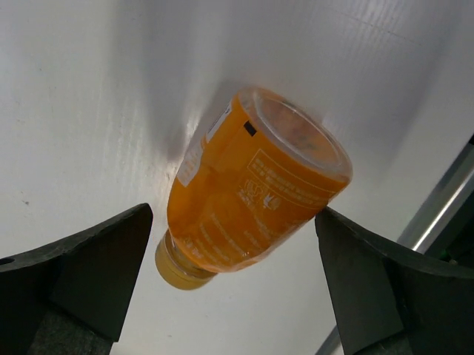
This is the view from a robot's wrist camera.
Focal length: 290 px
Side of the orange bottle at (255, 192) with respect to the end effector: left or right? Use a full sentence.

Compared with the jaws, the orange bottle at (255, 192) is off to the right.

